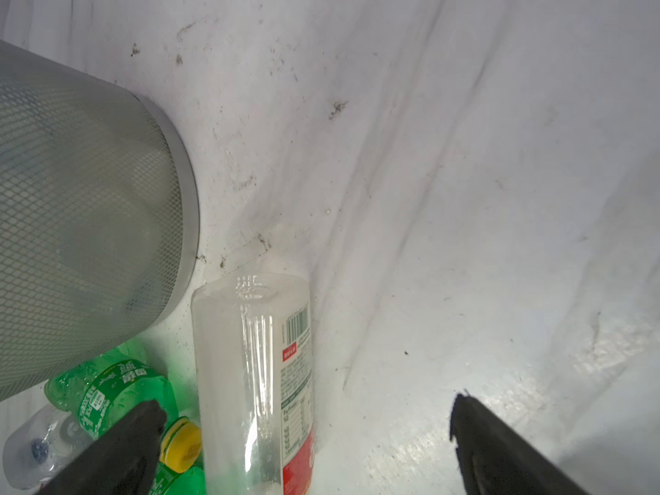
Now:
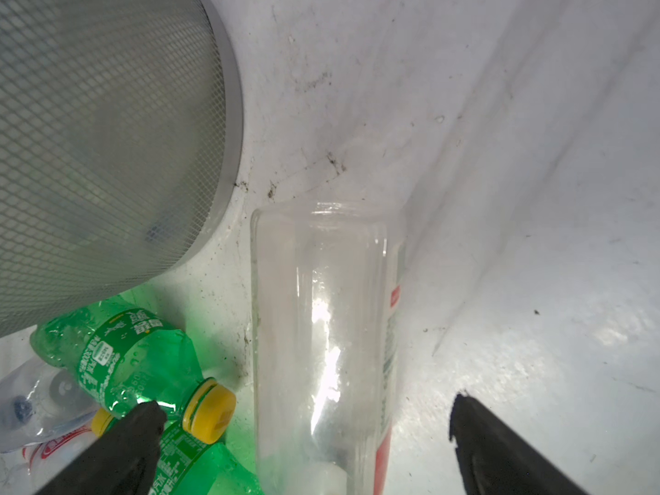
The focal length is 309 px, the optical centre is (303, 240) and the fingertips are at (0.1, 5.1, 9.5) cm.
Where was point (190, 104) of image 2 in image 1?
[153, 208]
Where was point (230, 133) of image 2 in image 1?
[187, 222]
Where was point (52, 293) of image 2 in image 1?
[58, 356]
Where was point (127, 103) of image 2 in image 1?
[103, 220]
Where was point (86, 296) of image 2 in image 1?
[88, 352]
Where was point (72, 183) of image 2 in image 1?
[64, 281]
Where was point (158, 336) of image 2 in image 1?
[143, 383]
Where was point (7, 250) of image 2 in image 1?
[21, 331]
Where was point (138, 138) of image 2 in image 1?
[112, 242]
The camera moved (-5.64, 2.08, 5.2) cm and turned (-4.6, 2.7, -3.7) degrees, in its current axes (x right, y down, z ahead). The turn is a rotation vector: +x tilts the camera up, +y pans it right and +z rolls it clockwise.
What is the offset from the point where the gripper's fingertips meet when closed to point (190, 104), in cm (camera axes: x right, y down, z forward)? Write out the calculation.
Match in image 1: (153, 208)
Lens distortion: small
Without the rotation = (153, 208) rotated by (4.6, -2.7, 3.7) degrees = (136, 171)
Parallax in y = 171 − 104 = 67 px
Pixels from centre = 171 − 240 = -69 px
Depth = (focal length × move down − pixels from centre × move ahead) / parallax = (309 × 2.08 − (-69) × 5.2) / 67 = (642.72 − (-358.8)) / 67 = 1001.52 / 67 = 14.9 cm
Right of the camera ≈ -5.4 cm
Down from the camera ≈ -6.1 cm
From the fingertips = (right, down, depth) − fingertips = (-5.4, -6.1, 14.9) − (0.1, 5.1, 9.5) = (-5.5, -11.2, 5.4) cm
Between the fingers? no
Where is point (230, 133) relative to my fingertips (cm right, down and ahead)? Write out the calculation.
Match in image 1: (187, 222)
Lens distortion: small
Without the rotation = (187, 222) rotated by (4.6, -2.7, 3.7) degrees = (171, 188)
Parallax in x = 171 − 230 = -59 px
Pixels from centre = 171 − 303 = -132 px
Depth = (focal length × move right − pixels from centre × move ahead) / parallax = (309 × (-5.64) − (-132) × 5.2) / (-59) = (-1742.76 − (-686.4)) / (-59) = -1056.36 / (-59) = 17.9 cm
Right of the camera ≈ -4.2 cm
Down from the camera ≈ -5.7 cm
From the fingertips = (right, down, depth) − fingertips = (-4.2, -5.7, 17.9) − (0.1, 5.1, 9.5) = (-4.3, -10.8, 8.4) cm
Between the fingers? no
